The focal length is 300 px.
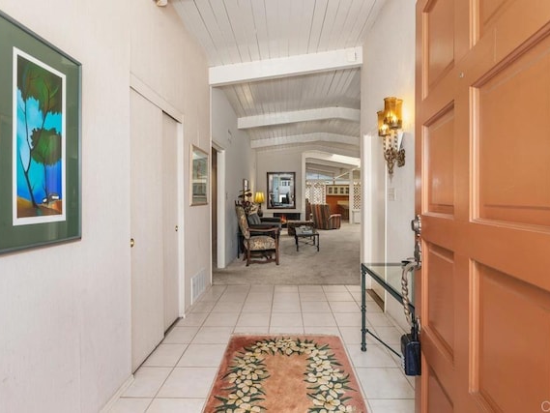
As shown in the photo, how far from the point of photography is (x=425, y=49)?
3.52 feet

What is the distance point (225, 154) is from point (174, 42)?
2.57 metres

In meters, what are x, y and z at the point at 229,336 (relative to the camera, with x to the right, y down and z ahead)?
(-0.39, 1.12, 2.63)

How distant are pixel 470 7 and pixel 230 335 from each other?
104 inches

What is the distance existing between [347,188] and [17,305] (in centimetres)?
1625

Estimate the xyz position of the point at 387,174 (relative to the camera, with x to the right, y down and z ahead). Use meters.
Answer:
(1.13, -0.32, 3.02)

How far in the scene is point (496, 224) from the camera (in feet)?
2.13

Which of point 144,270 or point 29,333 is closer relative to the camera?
point 29,333

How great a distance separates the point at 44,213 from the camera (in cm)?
127

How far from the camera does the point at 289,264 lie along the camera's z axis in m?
5.47

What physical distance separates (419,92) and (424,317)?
2.72 feet

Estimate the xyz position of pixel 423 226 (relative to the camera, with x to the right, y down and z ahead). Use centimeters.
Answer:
(53, 7, 105)

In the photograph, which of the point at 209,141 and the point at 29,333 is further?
the point at 209,141

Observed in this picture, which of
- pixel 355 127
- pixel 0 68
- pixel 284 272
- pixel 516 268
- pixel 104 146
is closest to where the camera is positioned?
pixel 516 268

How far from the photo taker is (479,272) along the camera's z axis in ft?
2.37

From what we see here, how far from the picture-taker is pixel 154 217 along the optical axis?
239cm

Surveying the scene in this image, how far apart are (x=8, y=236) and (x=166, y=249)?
1672mm

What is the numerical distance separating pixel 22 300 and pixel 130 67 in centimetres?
149

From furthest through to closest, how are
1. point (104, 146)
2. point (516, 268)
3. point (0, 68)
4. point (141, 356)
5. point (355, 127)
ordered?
point (355, 127) → point (141, 356) → point (104, 146) → point (0, 68) → point (516, 268)

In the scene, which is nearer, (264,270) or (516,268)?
(516,268)

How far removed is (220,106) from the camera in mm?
4804

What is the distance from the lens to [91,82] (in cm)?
157

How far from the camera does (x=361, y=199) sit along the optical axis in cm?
372
